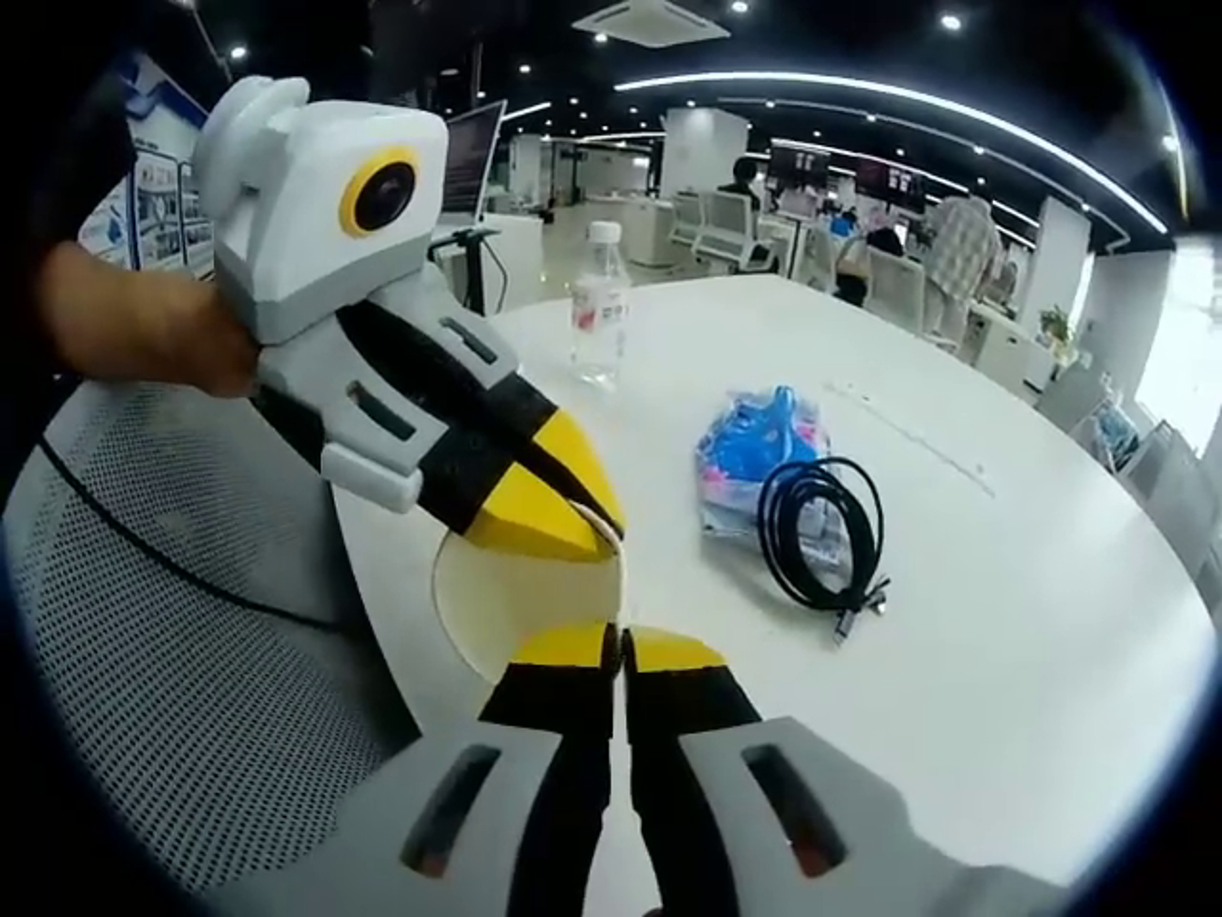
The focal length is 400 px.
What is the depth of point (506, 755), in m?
0.050
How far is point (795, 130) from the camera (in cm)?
406.0
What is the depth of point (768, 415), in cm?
35.6
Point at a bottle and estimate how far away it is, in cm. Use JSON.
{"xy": [600, 287], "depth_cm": 38.4}
